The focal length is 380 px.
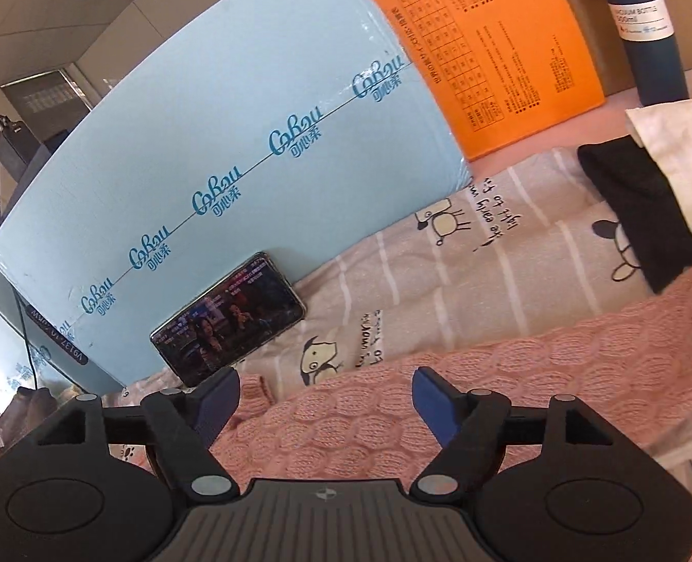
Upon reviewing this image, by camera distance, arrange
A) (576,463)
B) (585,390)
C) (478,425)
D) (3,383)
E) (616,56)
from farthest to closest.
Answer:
(3,383) → (616,56) → (585,390) → (478,425) → (576,463)

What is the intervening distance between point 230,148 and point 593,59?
1.280 ft

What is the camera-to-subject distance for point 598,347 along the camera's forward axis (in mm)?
160

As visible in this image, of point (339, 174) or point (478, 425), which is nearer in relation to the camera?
point (478, 425)

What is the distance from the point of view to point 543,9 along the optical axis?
10.97 inches

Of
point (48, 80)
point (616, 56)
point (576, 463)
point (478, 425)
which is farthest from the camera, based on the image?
point (48, 80)

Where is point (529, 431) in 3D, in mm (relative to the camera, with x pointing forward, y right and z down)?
(82, 46, 37)

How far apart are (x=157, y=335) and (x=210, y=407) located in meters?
0.299

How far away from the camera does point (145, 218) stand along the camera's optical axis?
31.3 cm

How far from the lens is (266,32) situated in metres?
0.261

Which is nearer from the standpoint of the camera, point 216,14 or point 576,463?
point 576,463

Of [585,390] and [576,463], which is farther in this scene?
[585,390]

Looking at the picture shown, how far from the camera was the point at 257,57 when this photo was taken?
0.270 m

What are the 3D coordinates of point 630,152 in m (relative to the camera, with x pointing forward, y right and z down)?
(0.224, 0.222, -0.098)

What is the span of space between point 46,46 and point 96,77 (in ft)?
3.117

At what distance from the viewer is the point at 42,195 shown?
0.276 metres

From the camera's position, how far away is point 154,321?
0.364 metres

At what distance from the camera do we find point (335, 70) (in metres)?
0.288

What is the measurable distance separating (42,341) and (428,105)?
53.2cm

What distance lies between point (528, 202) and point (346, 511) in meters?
0.308

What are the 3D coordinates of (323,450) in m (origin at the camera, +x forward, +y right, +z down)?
(0.208, -0.012, 0.098)

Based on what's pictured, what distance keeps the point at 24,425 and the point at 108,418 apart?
0.504 meters

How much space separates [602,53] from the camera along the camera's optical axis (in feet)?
0.964
